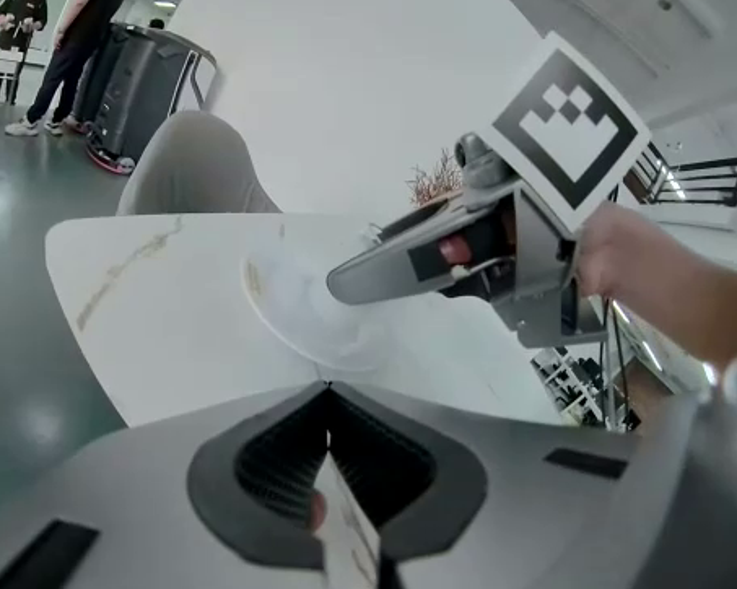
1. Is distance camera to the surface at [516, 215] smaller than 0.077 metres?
no
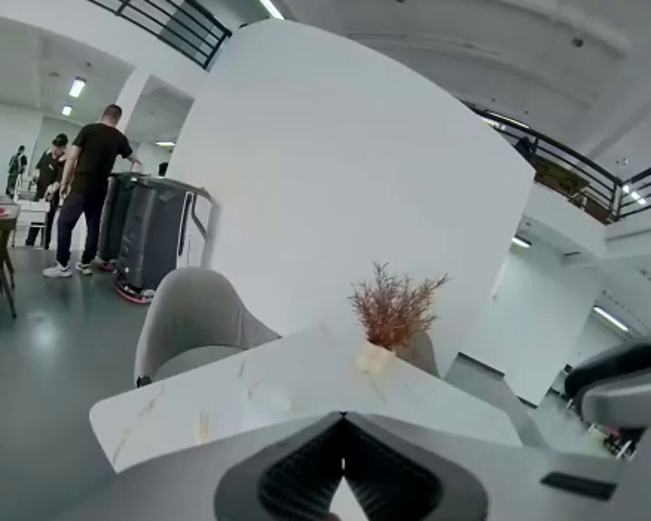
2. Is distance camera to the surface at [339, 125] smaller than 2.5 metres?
yes
